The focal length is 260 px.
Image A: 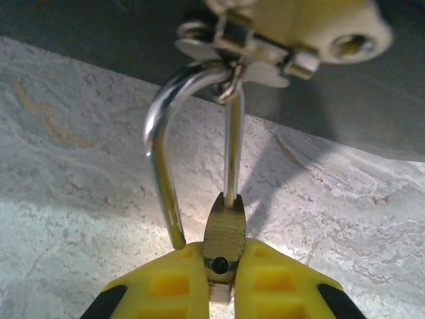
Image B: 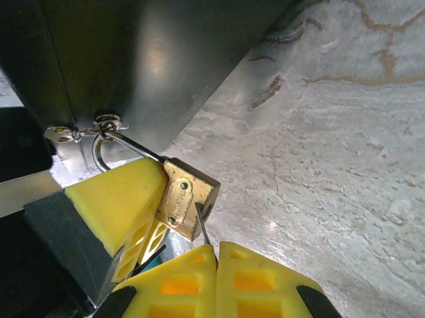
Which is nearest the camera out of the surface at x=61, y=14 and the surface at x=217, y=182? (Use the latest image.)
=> the surface at x=61, y=14
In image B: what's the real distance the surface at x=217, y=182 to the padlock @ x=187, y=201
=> 0.6 inches
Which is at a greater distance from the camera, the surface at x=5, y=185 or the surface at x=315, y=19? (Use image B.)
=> the surface at x=5, y=185
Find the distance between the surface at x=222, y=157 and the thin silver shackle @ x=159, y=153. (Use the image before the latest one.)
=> 2.2 inches
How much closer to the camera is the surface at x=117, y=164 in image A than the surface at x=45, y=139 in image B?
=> 2.4 inches
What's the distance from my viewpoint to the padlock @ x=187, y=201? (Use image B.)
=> 4.5 inches
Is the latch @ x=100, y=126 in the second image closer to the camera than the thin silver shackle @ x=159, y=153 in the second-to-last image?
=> no
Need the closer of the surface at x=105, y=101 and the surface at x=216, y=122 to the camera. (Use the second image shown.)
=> the surface at x=105, y=101
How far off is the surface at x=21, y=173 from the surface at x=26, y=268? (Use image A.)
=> 1.4 inches
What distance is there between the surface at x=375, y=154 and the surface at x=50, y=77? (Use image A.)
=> 5.8 inches
